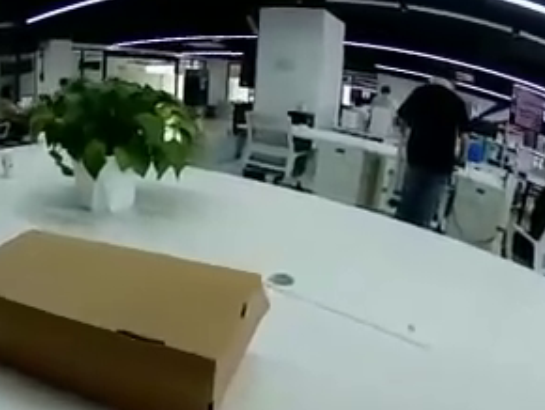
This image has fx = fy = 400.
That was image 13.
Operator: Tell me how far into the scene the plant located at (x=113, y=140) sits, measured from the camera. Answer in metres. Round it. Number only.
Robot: 0.7
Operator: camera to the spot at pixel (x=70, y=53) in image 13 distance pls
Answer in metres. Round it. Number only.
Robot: 5.8
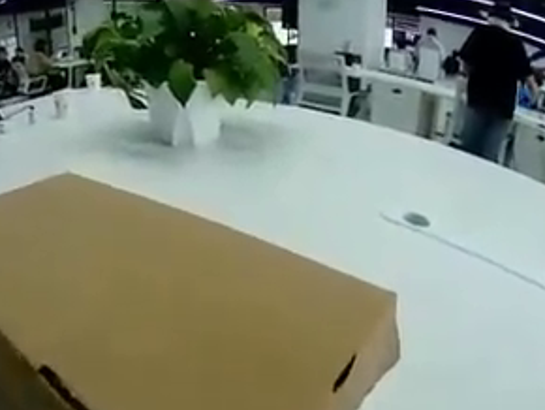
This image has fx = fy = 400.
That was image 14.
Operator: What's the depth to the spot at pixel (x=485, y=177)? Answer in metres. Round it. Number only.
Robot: 0.8
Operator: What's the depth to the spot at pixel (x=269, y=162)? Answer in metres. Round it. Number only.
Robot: 0.7
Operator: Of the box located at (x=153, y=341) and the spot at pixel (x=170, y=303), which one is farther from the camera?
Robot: spot at pixel (x=170, y=303)
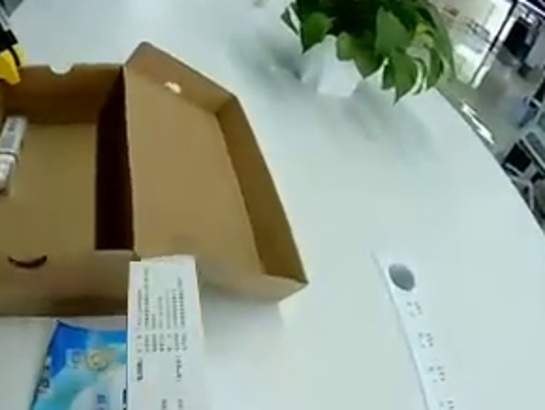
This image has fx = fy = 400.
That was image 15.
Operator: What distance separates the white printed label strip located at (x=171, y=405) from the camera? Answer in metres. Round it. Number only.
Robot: 0.1
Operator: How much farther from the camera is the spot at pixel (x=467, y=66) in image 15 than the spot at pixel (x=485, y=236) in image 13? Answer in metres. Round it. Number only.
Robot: 2.2
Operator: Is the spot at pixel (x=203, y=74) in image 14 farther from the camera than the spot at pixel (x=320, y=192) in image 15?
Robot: Yes.
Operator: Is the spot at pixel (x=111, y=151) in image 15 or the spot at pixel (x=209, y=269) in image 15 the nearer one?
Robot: spot at pixel (x=209, y=269) in image 15
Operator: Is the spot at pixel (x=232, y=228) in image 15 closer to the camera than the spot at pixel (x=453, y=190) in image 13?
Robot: Yes.
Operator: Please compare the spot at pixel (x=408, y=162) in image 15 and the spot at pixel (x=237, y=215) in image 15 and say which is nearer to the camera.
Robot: spot at pixel (x=237, y=215) in image 15
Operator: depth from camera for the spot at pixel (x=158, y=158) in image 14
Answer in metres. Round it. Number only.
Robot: 0.7
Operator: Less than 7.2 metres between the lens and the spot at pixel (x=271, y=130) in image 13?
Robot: Yes.
